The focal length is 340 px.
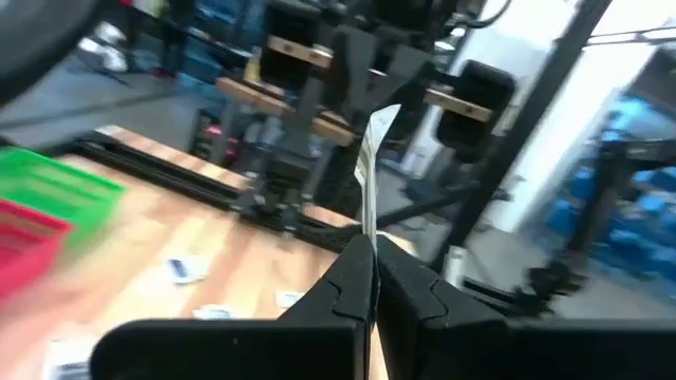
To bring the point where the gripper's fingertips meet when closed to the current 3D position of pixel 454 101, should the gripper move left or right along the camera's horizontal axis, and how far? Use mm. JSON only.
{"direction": "right", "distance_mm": 73}

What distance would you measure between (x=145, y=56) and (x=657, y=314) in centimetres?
657.4

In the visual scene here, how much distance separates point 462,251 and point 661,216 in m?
4.67

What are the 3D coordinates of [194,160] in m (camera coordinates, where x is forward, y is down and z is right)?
(0.779, -0.074, -0.332)

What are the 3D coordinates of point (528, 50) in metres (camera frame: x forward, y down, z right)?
(3.452, -1.458, 1.919)

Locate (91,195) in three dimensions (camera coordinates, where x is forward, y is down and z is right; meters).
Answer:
(0.479, 0.004, -0.352)

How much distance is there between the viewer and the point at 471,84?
0.24m

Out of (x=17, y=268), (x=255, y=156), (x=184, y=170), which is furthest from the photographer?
(x=255, y=156)

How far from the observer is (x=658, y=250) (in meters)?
3.95

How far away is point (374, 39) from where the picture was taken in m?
0.23

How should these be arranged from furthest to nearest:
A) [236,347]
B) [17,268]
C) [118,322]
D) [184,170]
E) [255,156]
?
[255,156] → [184,170] → [118,322] → [17,268] → [236,347]

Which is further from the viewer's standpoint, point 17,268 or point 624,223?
point 624,223

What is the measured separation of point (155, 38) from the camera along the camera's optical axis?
3.88 metres

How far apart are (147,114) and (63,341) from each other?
3.32 meters

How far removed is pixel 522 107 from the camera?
0.57m

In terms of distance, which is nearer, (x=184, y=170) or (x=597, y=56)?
(x=184, y=170)

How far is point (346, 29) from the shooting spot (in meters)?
0.23

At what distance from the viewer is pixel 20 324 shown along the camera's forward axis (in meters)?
0.32

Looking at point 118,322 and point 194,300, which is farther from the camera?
point 194,300

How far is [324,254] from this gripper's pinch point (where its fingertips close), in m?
0.55

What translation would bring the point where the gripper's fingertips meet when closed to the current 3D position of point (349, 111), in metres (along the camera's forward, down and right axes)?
(0.087, -0.066, -0.005)

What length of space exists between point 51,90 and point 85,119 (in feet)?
1.87

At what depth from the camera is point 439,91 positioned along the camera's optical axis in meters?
0.25

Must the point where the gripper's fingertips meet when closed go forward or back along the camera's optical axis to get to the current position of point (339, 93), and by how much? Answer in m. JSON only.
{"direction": "forward", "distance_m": 0.133}

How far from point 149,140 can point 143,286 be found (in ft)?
1.52

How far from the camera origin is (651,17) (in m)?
2.83

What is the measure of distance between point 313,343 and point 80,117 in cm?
328.0
